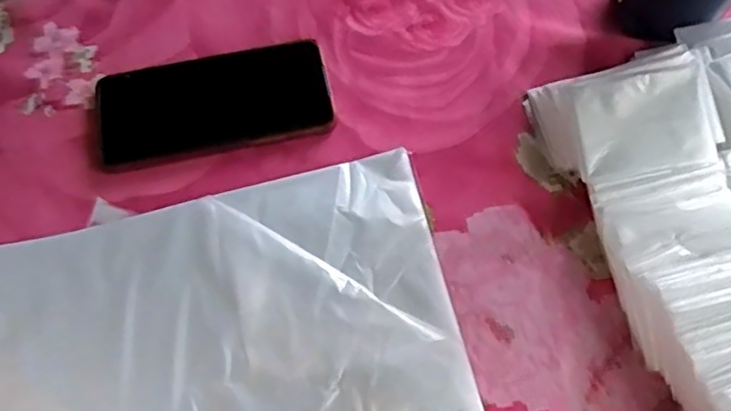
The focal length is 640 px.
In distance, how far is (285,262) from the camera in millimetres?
389

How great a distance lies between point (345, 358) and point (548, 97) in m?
0.225

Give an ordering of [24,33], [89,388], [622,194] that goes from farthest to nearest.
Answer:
[24,33], [622,194], [89,388]

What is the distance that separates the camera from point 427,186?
430 millimetres

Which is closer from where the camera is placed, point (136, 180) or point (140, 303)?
point (140, 303)

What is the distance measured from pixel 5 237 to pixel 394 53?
0.290 m

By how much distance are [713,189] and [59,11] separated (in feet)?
1.525

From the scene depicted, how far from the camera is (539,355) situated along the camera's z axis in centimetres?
39.2

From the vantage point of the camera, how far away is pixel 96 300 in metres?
0.385

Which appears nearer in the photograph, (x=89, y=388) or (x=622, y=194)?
(x=89, y=388)

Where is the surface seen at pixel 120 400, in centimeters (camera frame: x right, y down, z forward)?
(-14.0, 11.1, 36.5)

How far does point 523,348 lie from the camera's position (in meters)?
0.394

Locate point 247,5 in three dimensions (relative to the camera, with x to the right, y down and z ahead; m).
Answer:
(-0.087, -0.147, 0.466)

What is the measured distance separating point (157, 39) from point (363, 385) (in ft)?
0.925

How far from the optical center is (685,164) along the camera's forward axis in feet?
1.341

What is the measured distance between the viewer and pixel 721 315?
0.359 m

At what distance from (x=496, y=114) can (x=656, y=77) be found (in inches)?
4.10

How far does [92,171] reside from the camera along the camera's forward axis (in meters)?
0.423

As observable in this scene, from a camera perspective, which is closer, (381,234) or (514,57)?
(381,234)

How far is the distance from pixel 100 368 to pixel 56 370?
26 mm

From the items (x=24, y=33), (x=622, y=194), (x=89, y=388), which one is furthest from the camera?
(x=24, y=33)

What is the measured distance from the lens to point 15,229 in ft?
1.331

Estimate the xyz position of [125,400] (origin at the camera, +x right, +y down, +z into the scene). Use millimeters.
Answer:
(-137, 111, 365)
